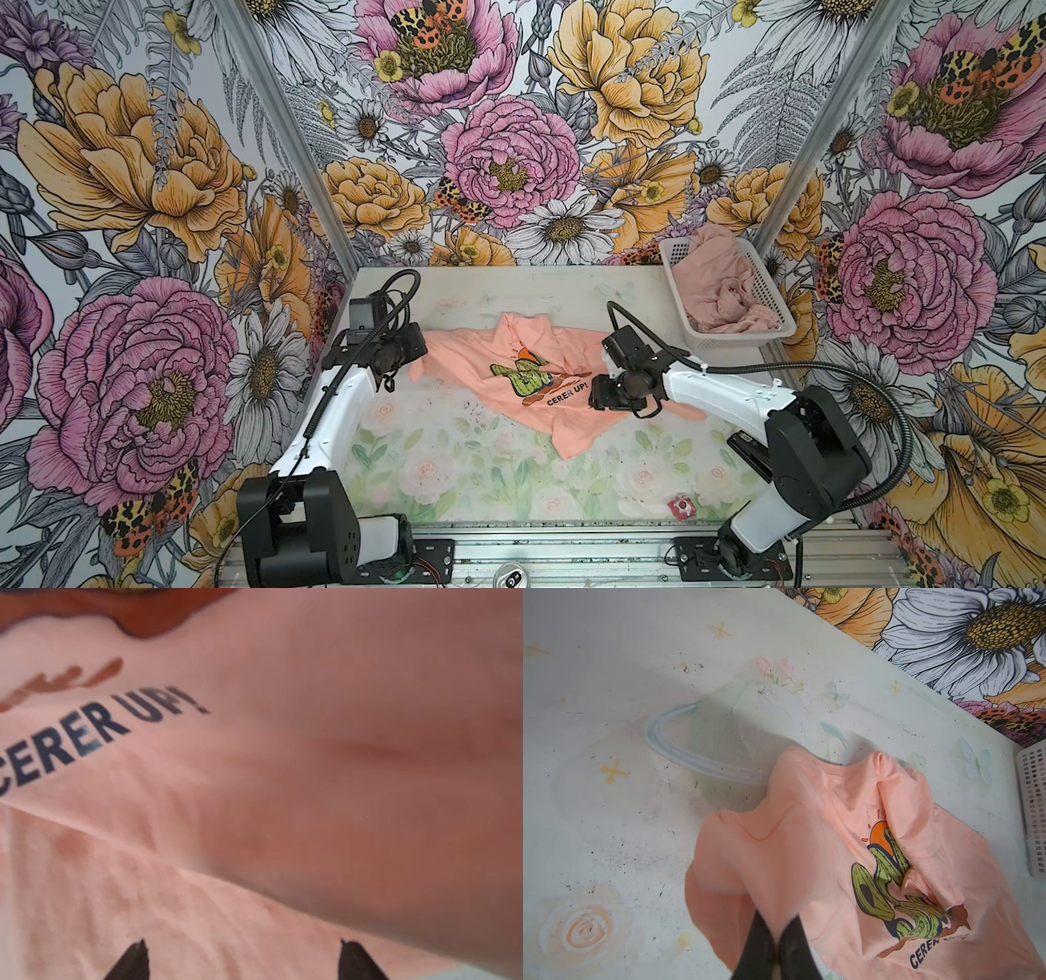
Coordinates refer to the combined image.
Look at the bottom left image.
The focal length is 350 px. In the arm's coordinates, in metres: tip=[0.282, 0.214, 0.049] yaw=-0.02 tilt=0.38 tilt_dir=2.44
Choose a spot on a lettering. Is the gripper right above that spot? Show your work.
Lettering: pixel (88, 741)
Where the gripper would land: (270, 886)
Error right in the picture ≈ -0.067 m
Error up in the picture ≈ 0.048 m
Picture right, in the arm's axes = (cos(yaw), sin(yaw)) = (cos(-0.02), sin(-0.02)) = (1.000, -0.020)
Picture up, in the arm's axes = (-sin(yaw), cos(yaw)) = (0.020, 1.000)
Move = error right × picture right + error up × picture up = -0.067 × (1.000, -0.020) + 0.048 × (0.020, 1.000) = (-0.066, 0.049) m
Target = tip + move = (0.282, 0.214) + (-0.066, 0.049) = (0.216, 0.263) m
Distance to move = √((-0.066)² + 0.049²) = 0.082 m
Lined up (within 0.02 m)? 0.082 ≥ 0.02, so no
